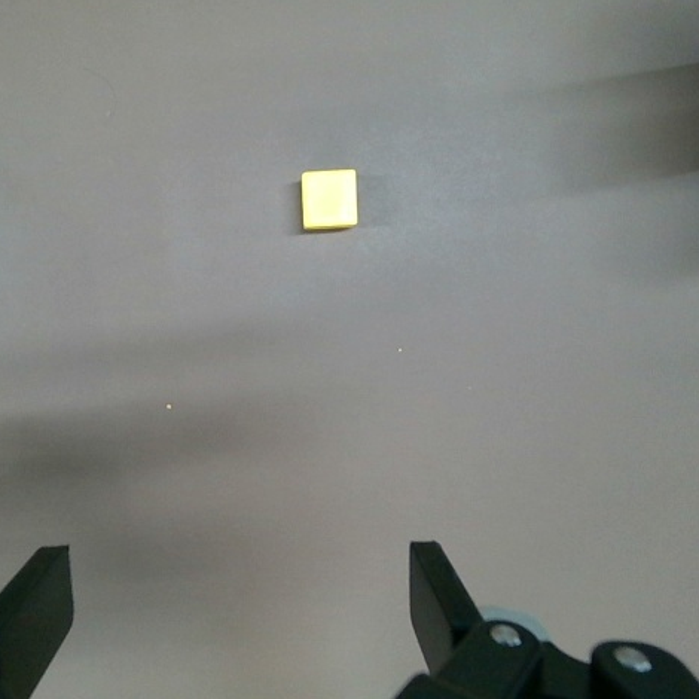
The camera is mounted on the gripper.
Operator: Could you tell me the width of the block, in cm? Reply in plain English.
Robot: For the block, the width is 5.2 cm.
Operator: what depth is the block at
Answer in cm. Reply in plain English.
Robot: The block appears at a camera distance of 51.5 cm.
